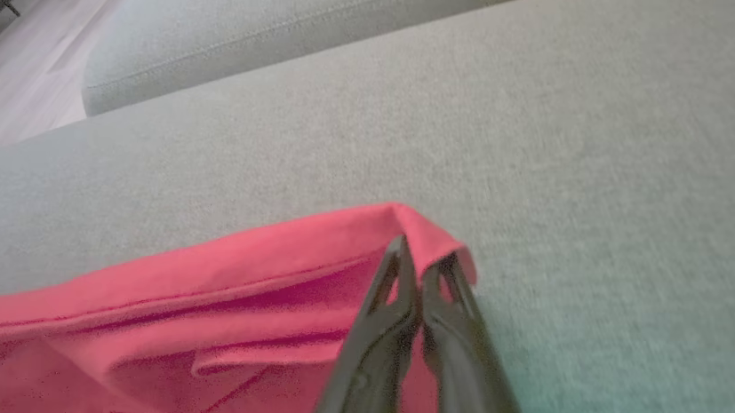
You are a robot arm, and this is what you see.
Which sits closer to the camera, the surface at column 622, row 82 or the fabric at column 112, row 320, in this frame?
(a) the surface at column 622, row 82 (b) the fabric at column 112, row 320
(b)

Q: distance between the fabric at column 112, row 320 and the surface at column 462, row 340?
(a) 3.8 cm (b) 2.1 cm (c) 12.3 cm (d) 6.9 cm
(c)

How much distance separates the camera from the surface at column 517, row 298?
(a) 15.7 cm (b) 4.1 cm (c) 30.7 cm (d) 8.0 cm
(a)

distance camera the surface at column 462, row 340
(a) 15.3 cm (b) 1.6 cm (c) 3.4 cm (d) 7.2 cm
(d)

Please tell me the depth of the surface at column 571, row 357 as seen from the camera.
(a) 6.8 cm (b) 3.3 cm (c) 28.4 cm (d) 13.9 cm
(d)

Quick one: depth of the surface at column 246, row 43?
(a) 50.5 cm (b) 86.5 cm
(a)

